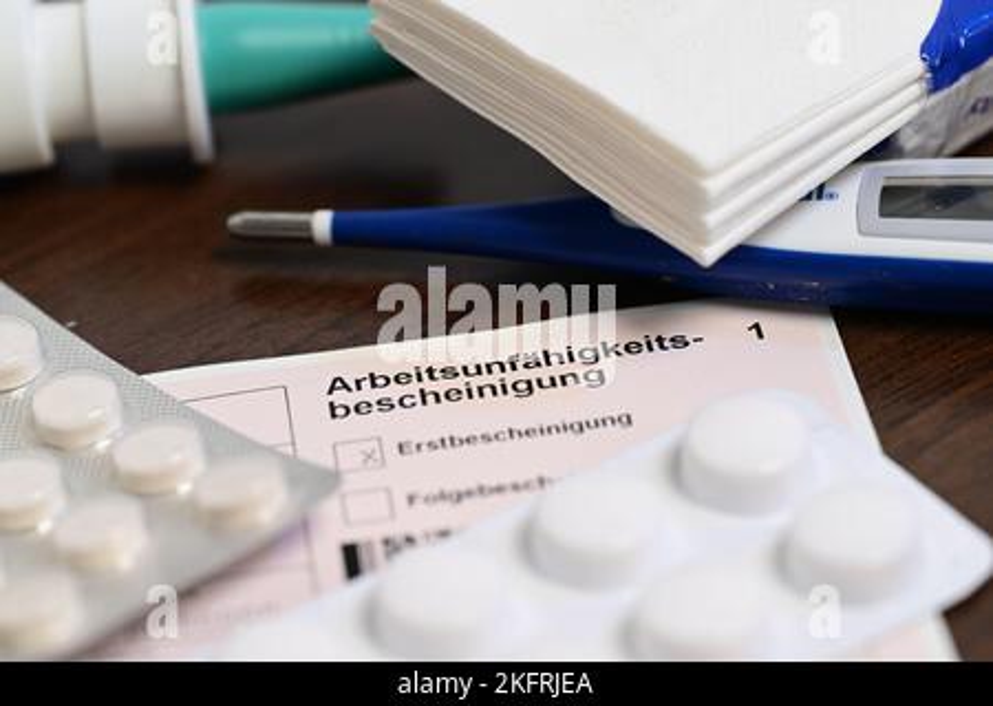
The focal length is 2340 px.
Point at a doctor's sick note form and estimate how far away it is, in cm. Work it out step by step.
Pixel: (479, 435)
Endpoints: (95, 654), (830, 323)
Size in pixels = sqrt((830 - 95)**2 + (654 - 323)**2) = 806 px
Physical size ~ 8.6 cm
Depth = focal length * physical size / size in pixels = 2340 * 8.6 / 806 = 25.0 cm
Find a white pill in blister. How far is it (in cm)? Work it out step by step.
Pixel: (700, 616)
Endpoints: (632, 627), (766, 607)
Size in pixels = sqrt((766 - 632)**2 + (627 - 607)**2) = 135 px
Physical size ~ 1.3 cm
Depth = focal length * physical size / size in pixels = 2340 * 1.3 / 135 = 22.5 cm
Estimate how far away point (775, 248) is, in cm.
25.7
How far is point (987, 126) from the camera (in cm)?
28.2
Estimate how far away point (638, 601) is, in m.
0.22
